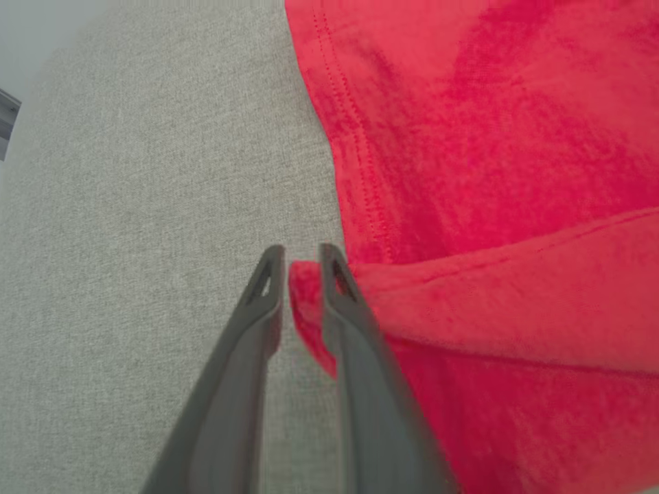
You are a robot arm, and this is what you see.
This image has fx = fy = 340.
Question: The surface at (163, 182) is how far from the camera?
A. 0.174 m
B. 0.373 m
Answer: A

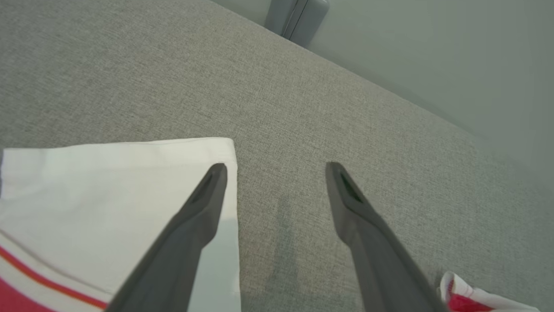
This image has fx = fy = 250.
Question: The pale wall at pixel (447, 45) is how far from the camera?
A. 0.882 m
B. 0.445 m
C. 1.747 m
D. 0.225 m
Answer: B

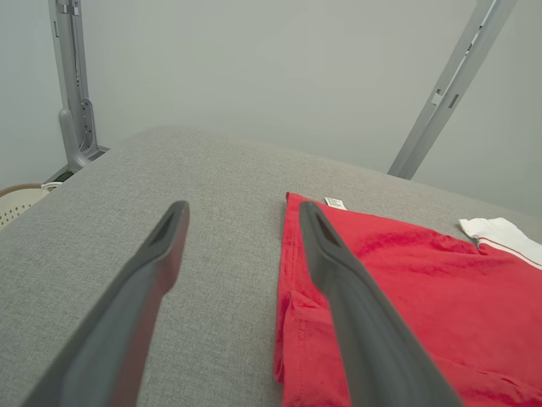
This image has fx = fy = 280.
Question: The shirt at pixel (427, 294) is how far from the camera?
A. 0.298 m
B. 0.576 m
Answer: A

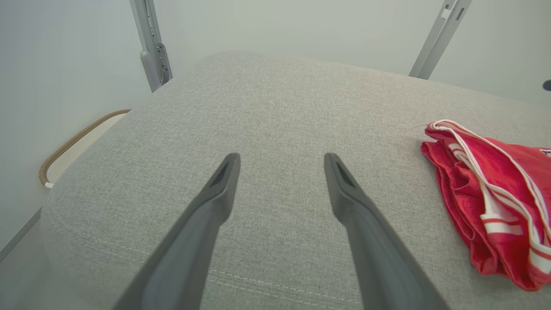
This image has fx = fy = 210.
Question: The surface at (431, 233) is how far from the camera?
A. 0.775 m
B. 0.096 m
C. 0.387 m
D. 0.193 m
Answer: D

